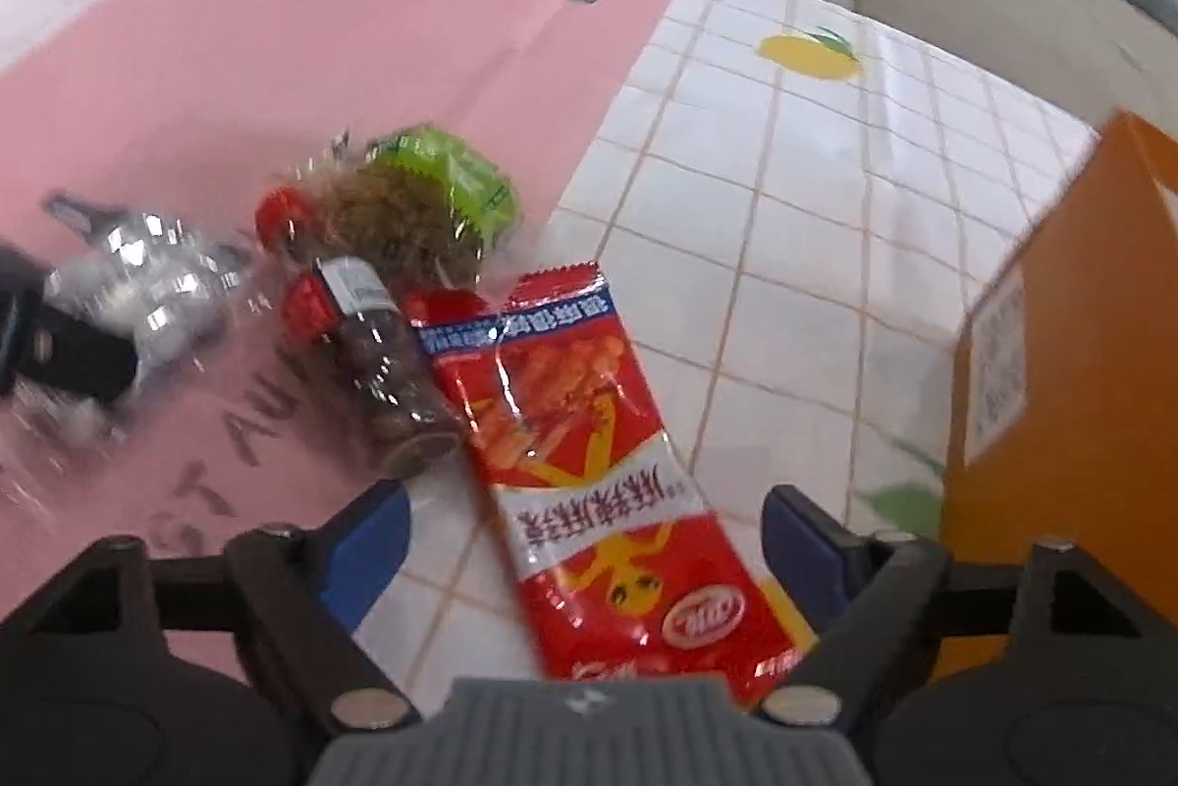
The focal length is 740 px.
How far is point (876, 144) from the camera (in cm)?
34.0
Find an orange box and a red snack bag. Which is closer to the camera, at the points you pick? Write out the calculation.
Orange box: at (1169, 384), depth: about 11.7 cm
Red snack bag: at (629, 575), depth: about 17.2 cm
Depths: 11.7 < 17.2
Answer: orange box
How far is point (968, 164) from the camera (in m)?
0.351
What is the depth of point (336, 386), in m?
0.183
